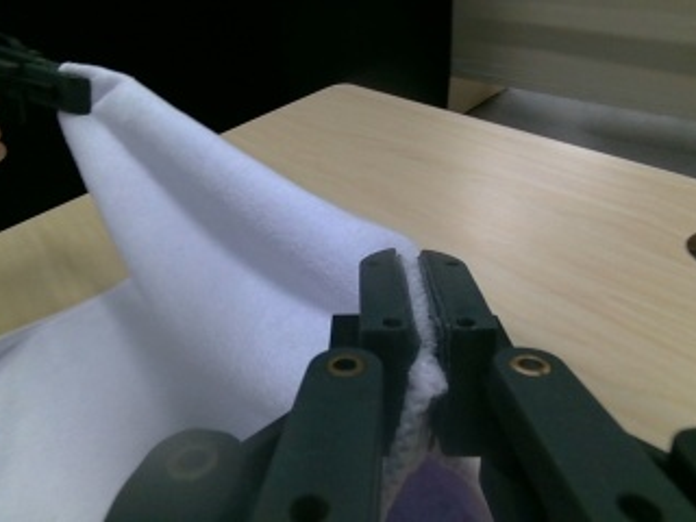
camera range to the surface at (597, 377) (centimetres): 27
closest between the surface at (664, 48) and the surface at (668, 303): surface at (668, 303)
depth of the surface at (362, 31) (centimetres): 113
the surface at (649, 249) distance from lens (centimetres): 34
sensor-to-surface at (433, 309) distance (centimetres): 9
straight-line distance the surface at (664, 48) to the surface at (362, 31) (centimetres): 78
